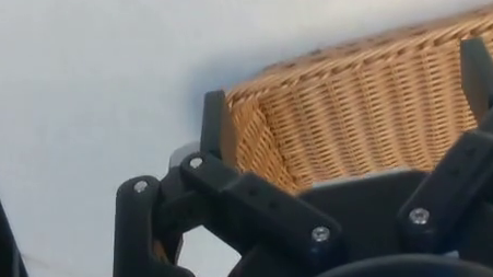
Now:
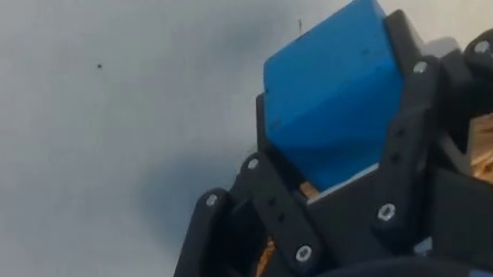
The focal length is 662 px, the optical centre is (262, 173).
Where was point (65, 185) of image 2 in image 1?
[121, 81]
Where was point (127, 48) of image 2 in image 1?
out of view
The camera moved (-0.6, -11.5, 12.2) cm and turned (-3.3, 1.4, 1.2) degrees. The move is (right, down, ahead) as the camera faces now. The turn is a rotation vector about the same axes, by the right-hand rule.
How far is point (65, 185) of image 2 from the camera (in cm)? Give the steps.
In image 1: (121, 81)
Lens distortion: small
With the camera's turn undone = (121, 81) rotated by (3.3, -1.4, -1.2) degrees = (100, 44)
Parallax in y = 44 - 185 = -141 px
Pixels from centre = 44 - 173 = -129 px
Depth = (focal length * move down - pixels from centre * move ahead) / parallax = (662 * (-11.5) - (-129) * 12.2) / (-141) = (-7613 - (-1573.8)) / (-141) = -6039.2 / (-141) = 42.8 cm
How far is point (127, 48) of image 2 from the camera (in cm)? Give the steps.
In image 1: out of view, so can't triangulate
Depth ≈ 36.4 cm
